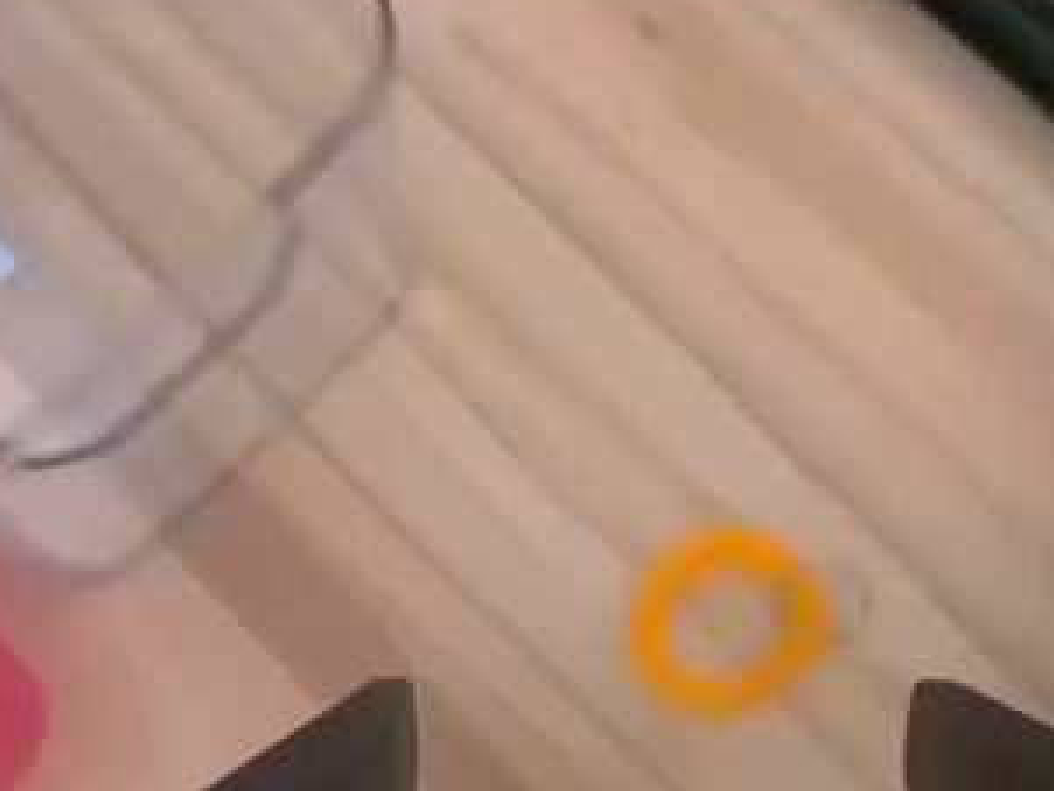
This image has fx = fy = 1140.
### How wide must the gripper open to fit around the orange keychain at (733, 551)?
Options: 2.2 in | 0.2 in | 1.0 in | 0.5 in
2.2 in

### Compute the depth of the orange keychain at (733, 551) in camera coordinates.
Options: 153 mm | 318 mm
318 mm

